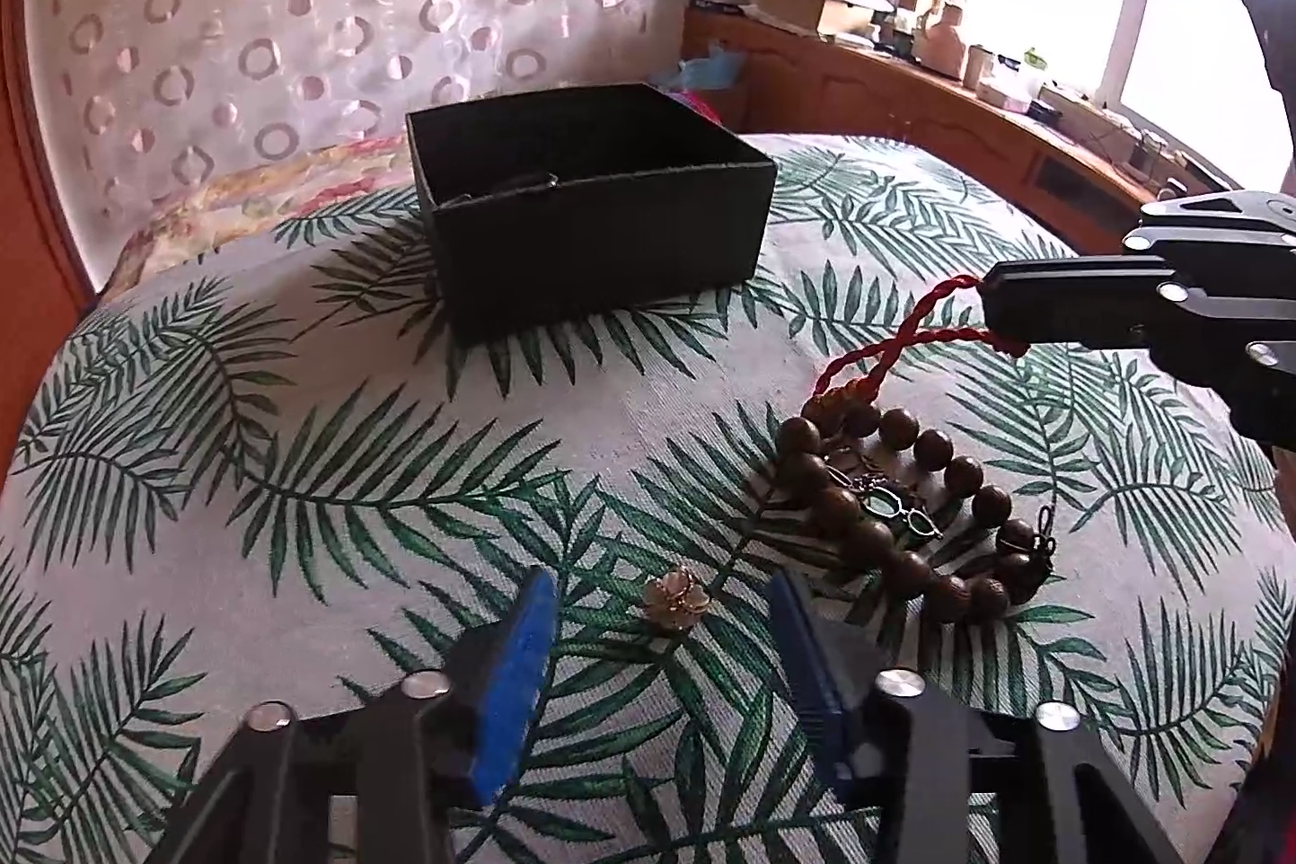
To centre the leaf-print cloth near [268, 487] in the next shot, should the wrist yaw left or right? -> Left
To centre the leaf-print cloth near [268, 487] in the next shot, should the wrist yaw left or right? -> Left
